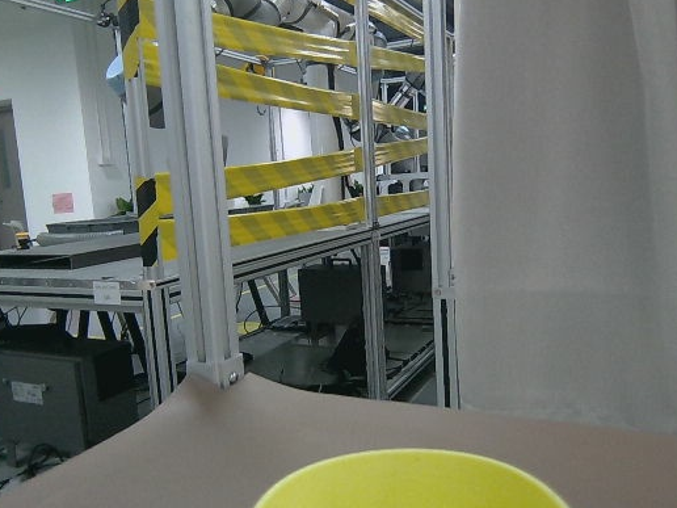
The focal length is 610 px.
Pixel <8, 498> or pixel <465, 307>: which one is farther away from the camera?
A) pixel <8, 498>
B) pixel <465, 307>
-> B
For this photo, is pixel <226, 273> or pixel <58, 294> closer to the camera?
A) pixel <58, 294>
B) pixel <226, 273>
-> B
